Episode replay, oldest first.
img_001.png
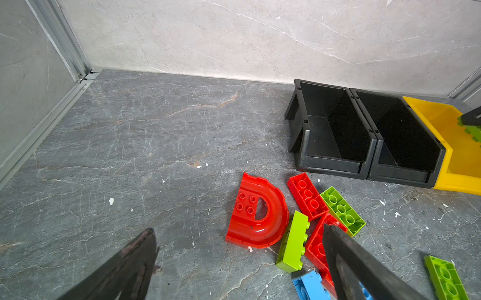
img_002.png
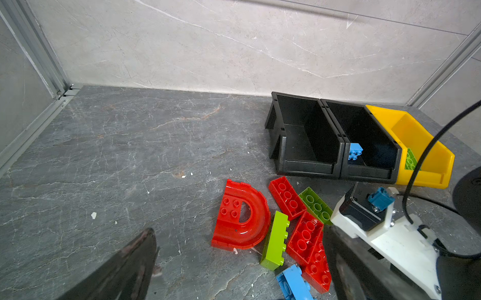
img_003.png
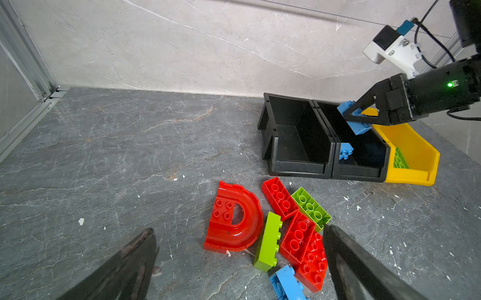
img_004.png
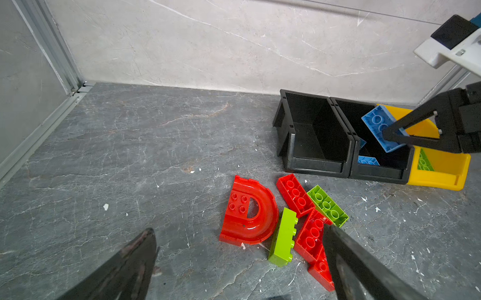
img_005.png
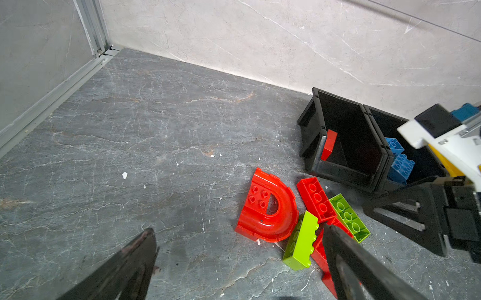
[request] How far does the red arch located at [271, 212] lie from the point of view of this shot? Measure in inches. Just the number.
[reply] 10.5
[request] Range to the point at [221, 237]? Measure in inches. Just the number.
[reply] 9.1
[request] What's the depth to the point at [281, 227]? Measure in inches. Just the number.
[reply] 9.5
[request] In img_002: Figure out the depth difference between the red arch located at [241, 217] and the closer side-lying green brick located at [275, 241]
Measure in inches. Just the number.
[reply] 1.6
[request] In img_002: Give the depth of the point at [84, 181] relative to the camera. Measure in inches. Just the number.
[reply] 11.0
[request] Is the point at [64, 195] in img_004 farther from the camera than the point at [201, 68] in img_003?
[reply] No.
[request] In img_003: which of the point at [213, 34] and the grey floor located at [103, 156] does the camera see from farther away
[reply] point at [213, 34]
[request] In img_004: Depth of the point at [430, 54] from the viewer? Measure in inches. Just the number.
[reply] 8.1
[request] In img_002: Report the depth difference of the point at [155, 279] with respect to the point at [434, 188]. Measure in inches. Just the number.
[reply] -6.5
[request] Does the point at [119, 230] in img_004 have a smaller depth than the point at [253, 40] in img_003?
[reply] Yes.
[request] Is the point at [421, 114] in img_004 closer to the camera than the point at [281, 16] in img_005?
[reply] Yes.
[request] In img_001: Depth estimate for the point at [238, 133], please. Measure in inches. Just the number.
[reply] 14.0
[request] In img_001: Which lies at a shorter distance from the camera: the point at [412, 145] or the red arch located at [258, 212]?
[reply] red arch located at [258, 212]
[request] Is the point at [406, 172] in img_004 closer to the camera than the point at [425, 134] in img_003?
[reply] Yes.
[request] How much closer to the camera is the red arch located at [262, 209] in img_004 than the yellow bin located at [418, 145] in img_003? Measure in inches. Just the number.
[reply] 4.5
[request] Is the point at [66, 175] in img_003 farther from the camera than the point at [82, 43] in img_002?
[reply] No.
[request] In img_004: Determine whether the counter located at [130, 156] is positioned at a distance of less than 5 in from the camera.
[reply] No.
